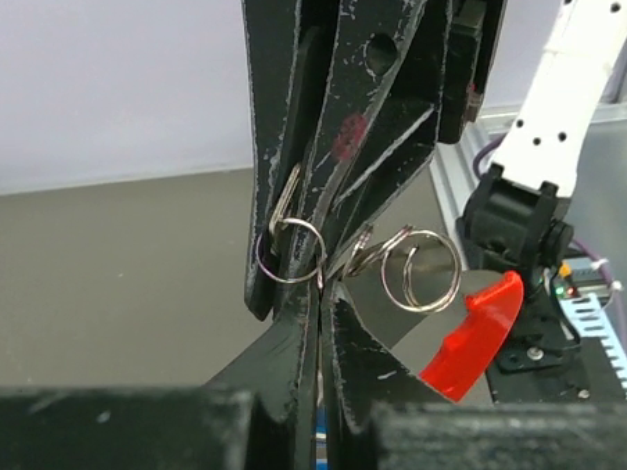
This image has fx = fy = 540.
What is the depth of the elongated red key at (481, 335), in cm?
18.8
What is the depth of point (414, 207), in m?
0.67
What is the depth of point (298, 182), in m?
0.14
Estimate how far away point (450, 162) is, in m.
0.71
